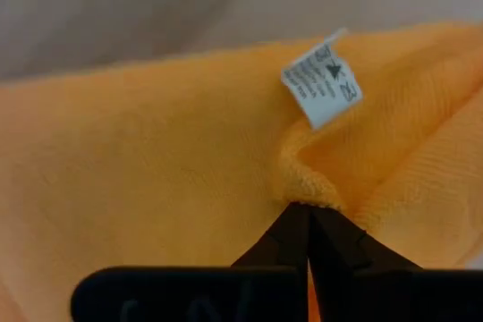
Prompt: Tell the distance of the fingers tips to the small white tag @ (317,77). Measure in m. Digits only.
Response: 0.050

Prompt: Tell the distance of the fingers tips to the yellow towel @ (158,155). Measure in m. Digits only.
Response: 0.057

